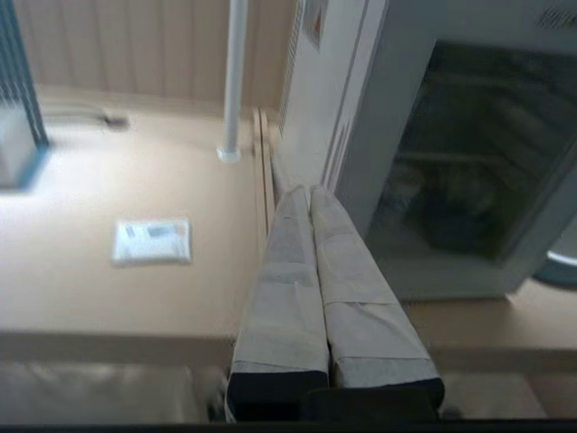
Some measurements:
range to the point at x=210, y=41 - 0.964m.
the point at x=320, y=105 observed depth - 0.530m.
real distance the point at x=232, y=184 to the point at x=320, y=105 - 0.349m.
camera-to-point at x=168, y=208 distance - 0.736m.
distance from camera to the point at x=500, y=335 - 0.636m.
camera range to the point at x=143, y=224 - 0.687m.
the point at x=67, y=86 depth from viewpoint - 0.984m.
